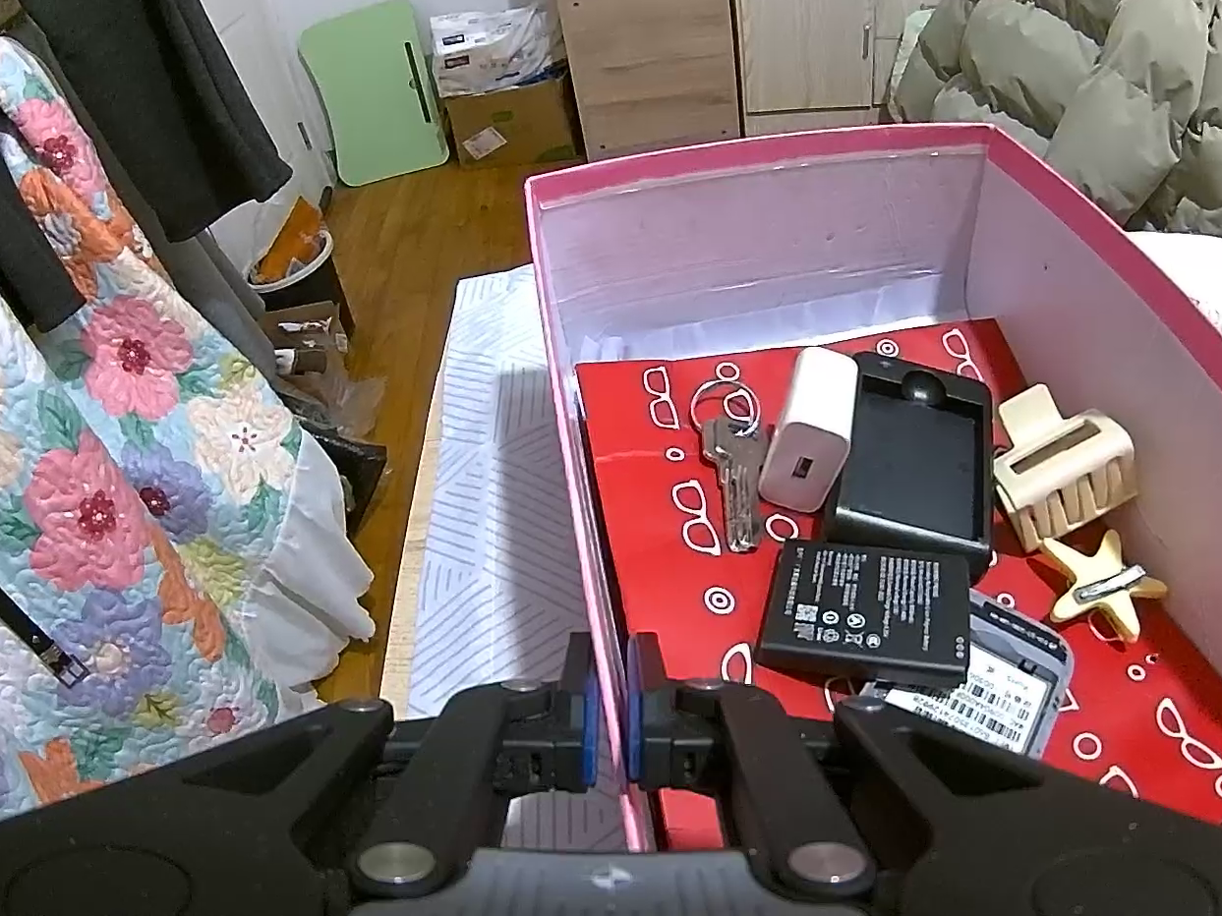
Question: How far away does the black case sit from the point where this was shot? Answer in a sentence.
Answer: The black case lies at roughly 24.0 cm from the camera.

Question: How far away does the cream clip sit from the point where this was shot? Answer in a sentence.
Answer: The cream clip lies at roughly 21.4 cm from the camera.

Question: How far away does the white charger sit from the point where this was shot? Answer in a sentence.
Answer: The white charger lies at roughly 22.4 cm from the camera.

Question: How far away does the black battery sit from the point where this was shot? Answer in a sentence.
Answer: The black battery lies at roughly 20.7 cm from the camera.

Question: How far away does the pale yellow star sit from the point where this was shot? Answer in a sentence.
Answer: The pale yellow star lies at roughly 20.4 cm from the camera.

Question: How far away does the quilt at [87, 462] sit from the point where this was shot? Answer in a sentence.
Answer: The quilt lies at roughly 57.1 cm from the camera.

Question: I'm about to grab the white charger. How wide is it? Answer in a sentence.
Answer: A grasp on the white charger requires a jaw opening of about 2.4 cm.

